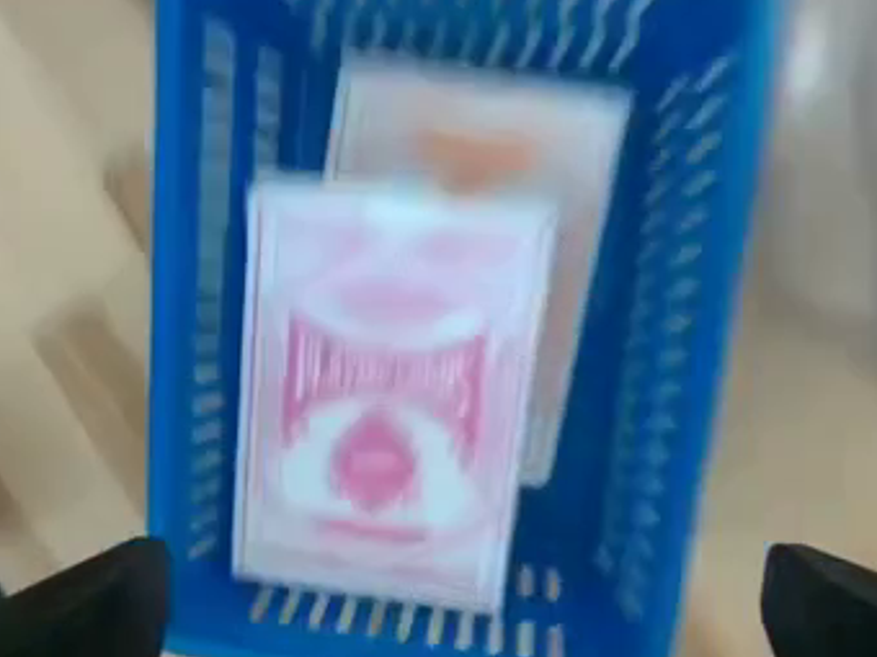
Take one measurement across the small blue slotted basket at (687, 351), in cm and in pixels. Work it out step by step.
True span ≈ 11.4 cm
Opposite edges: (149, 333), (727, 343)
Span in the image = √((727 - 149)² + (343 - 333)²) = 578 px
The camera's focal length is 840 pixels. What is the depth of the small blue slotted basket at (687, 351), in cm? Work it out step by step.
Depth = focal length × true span / span in the image = 840 × 11.4 / 578 = 16.6 cm
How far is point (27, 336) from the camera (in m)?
0.239
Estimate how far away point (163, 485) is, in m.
0.179
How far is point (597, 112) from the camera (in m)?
0.185
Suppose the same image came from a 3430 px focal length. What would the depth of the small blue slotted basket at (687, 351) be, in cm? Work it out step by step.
Depth = focal length × true span / span in the image = 3430 × 11.4 / 578 = 67.7 cm
